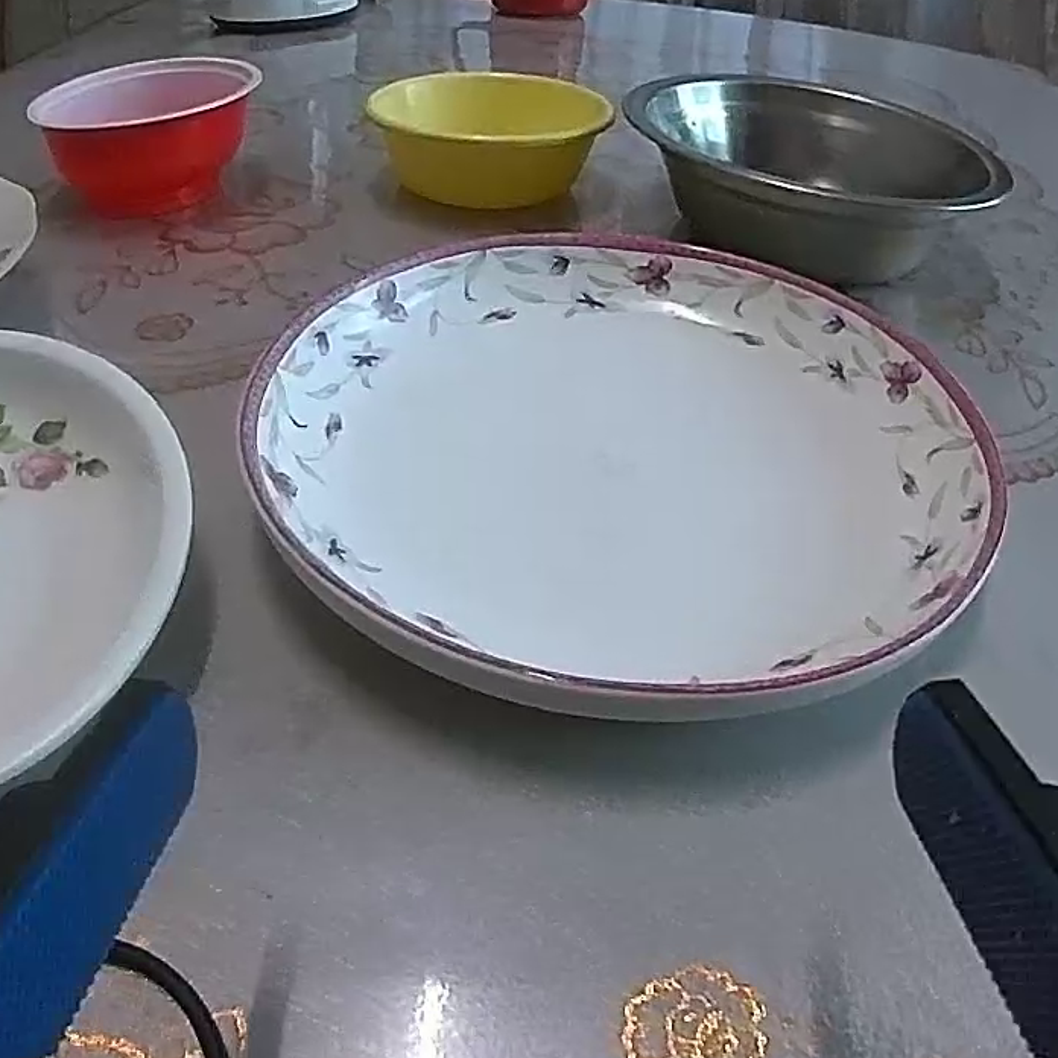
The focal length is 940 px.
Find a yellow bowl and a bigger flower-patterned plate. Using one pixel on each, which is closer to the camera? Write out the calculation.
Yellow bowl: pixel (456, 163), depth ≈ 37.4 cm
Bigger flower-patterned plate: pixel (582, 471), depth ≈ 24.7 cm
Depths: 24.7 < 37.4
Closer: bigger flower-patterned plate
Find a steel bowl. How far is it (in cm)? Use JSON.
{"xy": [744, 183], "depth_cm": 32.4}
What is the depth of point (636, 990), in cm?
13.9
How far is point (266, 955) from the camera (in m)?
0.14
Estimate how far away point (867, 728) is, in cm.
18.8
